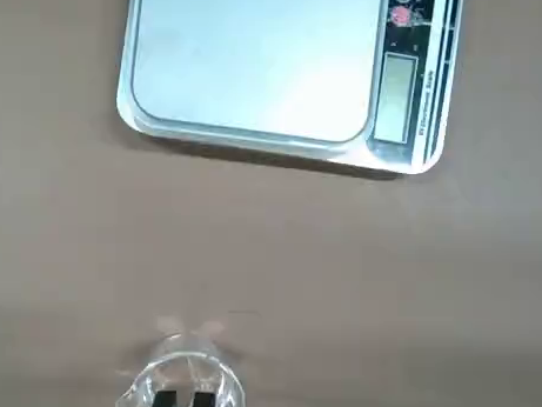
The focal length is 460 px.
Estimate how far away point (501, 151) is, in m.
0.307
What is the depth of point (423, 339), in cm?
30.7
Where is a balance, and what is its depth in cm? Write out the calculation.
Pixel: (285, 67)
Opposite edges: (123, 38), (453, 80)
Apparent size = √((453 − 123)² + (80 − 38)²) = 333 px
True size ≈ 20.2 cm
Depth = focal length × true size / apparent size = 460 × 20.2 / 333 = 27.9 cm
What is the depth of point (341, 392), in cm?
30.5
